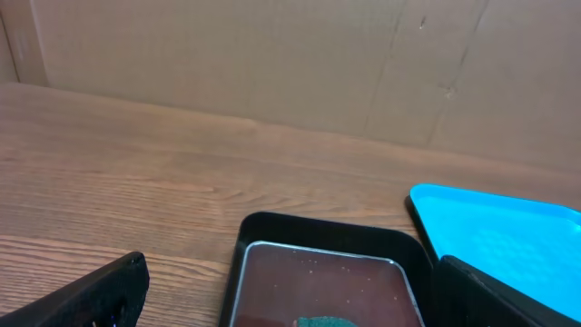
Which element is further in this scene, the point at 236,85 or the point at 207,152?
the point at 236,85

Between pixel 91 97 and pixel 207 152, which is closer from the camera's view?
pixel 207 152

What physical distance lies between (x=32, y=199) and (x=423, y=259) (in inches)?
16.78

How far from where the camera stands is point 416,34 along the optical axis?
0.523 meters

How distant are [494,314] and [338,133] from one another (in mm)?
557

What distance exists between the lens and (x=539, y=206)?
1.529 ft

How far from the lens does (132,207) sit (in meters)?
0.338

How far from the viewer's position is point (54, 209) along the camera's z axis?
315 millimetres

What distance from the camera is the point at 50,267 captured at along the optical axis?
0.844 feet

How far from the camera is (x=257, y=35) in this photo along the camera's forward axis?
0.525 m

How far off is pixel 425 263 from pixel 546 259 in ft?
0.686

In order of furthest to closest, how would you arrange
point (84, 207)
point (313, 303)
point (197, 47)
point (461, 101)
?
point (461, 101), point (197, 47), point (84, 207), point (313, 303)

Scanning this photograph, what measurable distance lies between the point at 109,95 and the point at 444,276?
66.0cm

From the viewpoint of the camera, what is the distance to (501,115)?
593 mm

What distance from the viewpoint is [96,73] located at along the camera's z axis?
55.8cm

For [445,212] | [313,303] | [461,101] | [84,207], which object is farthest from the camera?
[461,101]

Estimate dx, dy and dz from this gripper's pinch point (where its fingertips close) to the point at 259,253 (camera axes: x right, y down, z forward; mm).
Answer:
(-33, 59, 209)

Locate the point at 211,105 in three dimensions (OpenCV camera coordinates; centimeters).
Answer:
(-16.0, -11.7, 58.9)

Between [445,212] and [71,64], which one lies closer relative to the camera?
[445,212]

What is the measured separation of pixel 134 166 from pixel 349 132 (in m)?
0.403

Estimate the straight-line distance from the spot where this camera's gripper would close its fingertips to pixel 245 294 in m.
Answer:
0.191

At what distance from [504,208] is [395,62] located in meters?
0.308

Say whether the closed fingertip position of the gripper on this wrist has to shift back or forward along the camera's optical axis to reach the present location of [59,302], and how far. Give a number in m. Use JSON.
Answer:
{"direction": "back", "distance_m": 0.034}

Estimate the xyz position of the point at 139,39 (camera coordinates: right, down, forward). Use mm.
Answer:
(-276, -225, 528)

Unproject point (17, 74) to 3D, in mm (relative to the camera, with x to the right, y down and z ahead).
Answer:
(-527, -172, 561)

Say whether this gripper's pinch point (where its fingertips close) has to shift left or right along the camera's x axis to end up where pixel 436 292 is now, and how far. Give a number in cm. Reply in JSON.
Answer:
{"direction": "right", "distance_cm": 4.8}

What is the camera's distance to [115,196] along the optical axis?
34.9 cm
